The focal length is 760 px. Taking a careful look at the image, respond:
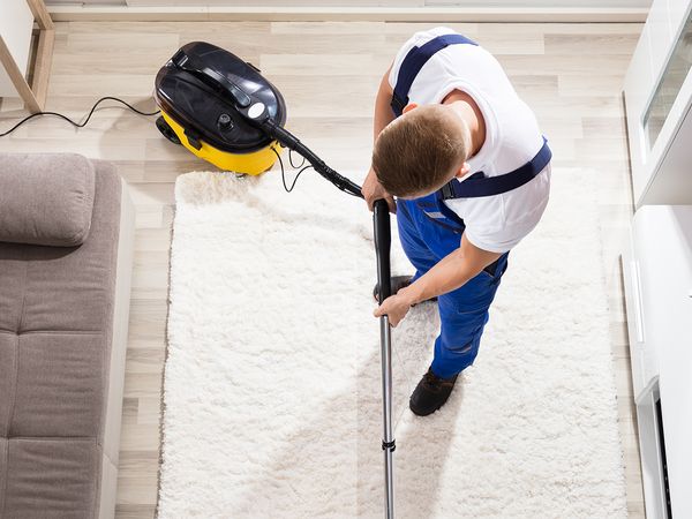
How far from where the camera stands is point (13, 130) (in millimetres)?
2883

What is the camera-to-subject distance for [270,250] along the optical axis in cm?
272

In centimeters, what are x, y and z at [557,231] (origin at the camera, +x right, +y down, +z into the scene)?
(76, -10, 274)

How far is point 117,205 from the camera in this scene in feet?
7.88

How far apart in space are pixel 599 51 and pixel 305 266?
144 cm

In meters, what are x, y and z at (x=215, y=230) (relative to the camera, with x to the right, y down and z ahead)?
(-0.47, -0.11, 2.74)

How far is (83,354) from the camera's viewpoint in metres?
2.24

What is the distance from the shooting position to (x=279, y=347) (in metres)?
2.62

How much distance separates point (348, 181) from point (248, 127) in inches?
15.0

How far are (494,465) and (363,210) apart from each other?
98 cm

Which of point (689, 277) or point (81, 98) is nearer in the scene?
point (689, 277)

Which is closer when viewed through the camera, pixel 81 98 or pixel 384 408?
pixel 384 408

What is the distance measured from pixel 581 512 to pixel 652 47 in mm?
1565

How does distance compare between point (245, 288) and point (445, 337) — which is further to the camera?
point (245, 288)

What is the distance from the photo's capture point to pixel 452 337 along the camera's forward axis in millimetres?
2170

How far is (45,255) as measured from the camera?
2.33 m

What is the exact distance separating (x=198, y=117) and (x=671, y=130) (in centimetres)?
149

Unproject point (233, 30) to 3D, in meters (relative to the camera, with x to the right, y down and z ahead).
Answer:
(-0.44, -0.90, 3.01)

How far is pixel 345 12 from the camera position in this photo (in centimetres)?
299

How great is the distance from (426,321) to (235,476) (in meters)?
0.82

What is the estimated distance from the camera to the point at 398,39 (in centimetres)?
299
